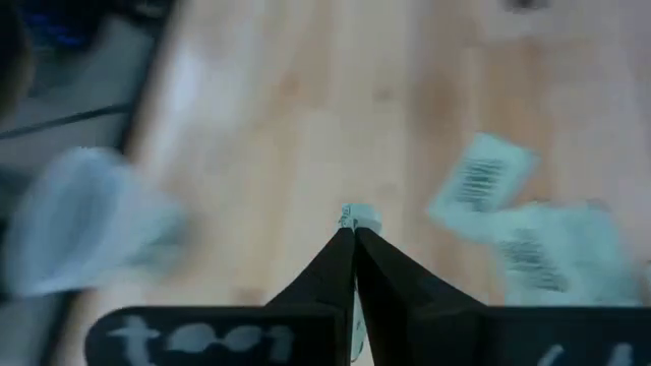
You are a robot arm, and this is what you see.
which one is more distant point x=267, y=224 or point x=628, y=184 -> Looks like point x=267, y=224.
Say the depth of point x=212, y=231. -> I'd estimate 28.3cm.
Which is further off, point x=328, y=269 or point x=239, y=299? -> Point x=239, y=299 is further.
